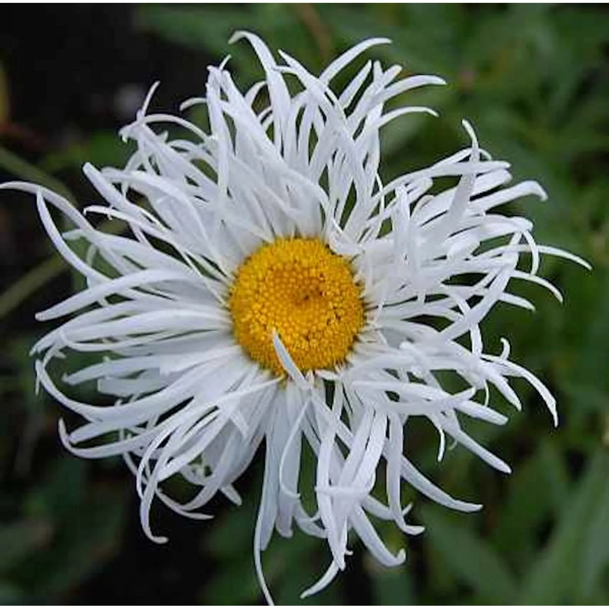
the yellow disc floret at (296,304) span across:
2.4 cm
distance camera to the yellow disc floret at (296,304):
34.6 cm
